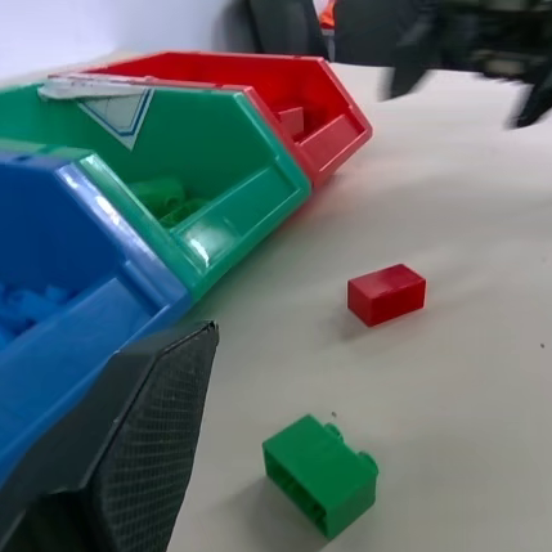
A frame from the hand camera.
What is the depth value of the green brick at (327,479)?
That's 144mm.
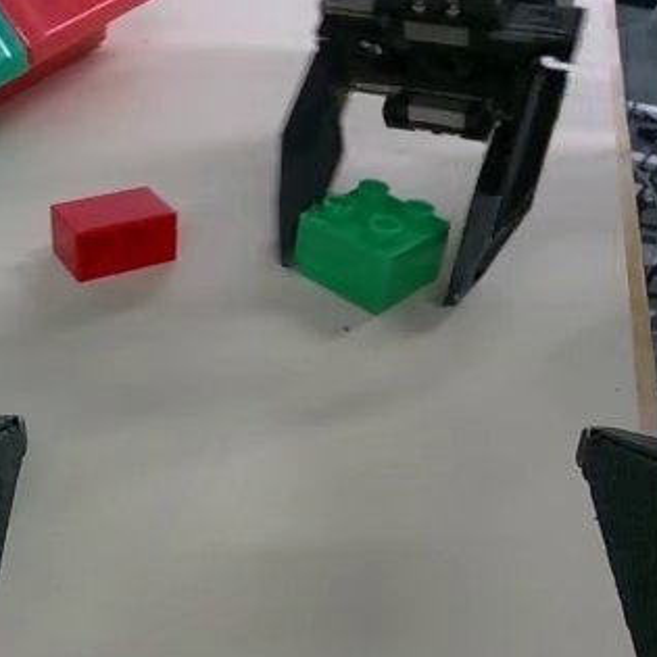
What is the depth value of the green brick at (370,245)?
That's 224mm.
